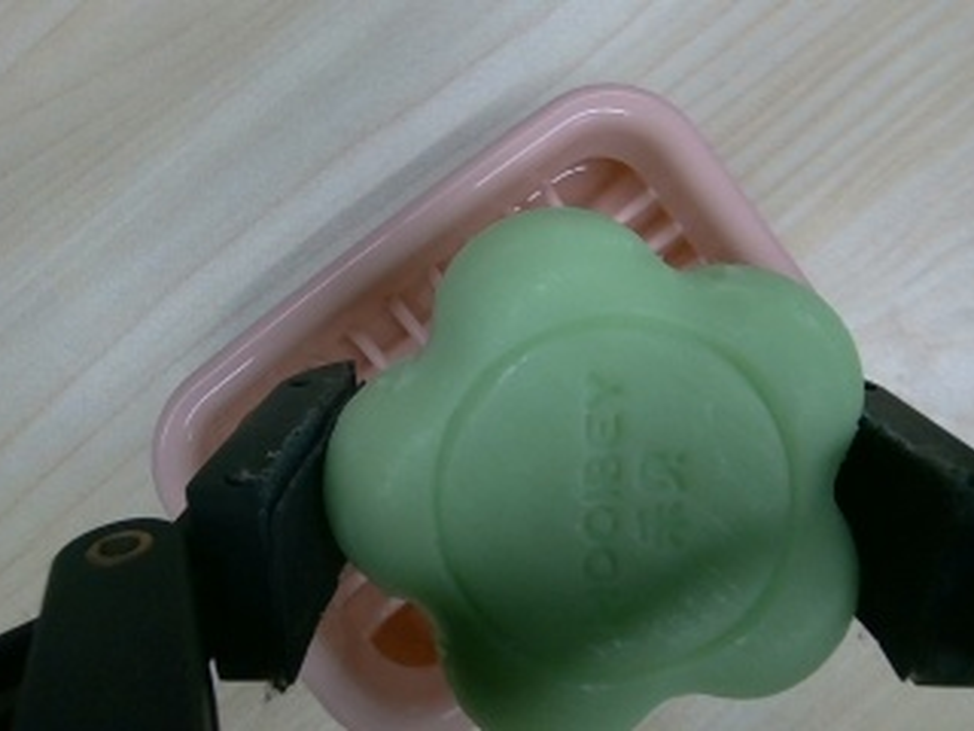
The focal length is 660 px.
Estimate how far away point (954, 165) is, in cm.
16.1
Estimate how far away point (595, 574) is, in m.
0.07
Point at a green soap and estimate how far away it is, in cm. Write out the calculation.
Position in the image: (582, 464)
Endpoints: (330, 469), (835, 469)
Apparent span = 835 - 330 = 505 px
Actual span ~ 5.8 cm
Distance = focal length * actual span / apparent span = 660 * 5.8 / 505 = 7.6 cm
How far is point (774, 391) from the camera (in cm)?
7.2
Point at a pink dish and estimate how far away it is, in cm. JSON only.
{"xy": [607, 153], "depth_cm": 13.4}
